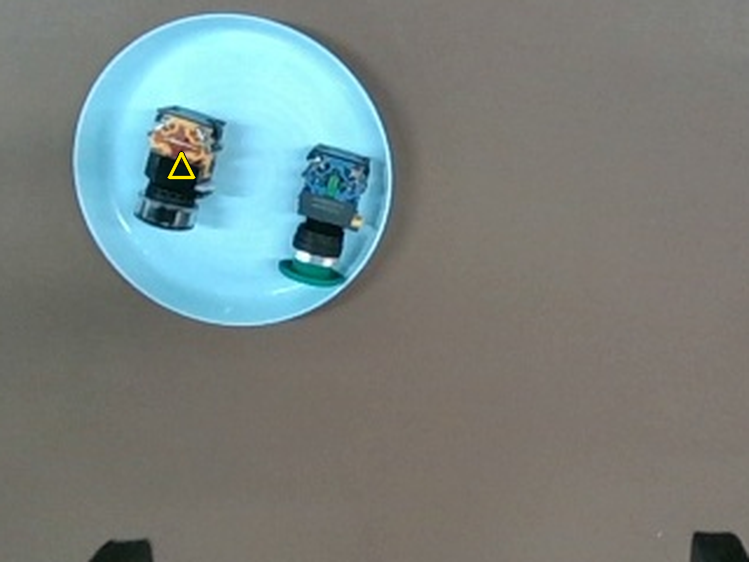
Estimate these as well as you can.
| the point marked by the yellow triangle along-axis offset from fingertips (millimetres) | 357 |
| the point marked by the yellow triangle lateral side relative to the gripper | left |
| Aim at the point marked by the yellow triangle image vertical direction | up |
